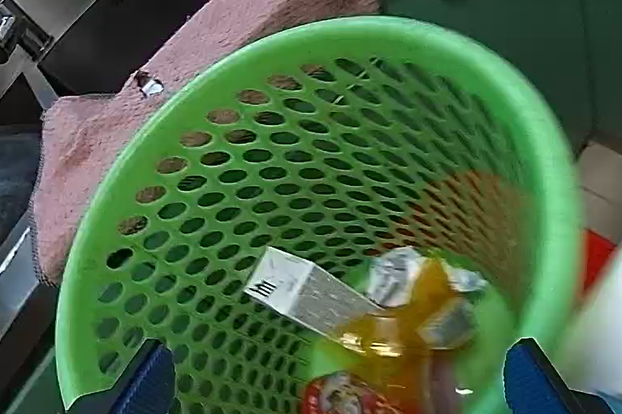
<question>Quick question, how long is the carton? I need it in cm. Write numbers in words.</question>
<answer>nine centimetres</answer>
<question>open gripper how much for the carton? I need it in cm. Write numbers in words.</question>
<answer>four centimetres</answer>
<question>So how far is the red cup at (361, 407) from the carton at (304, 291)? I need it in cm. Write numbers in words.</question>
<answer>nine centimetres</answer>
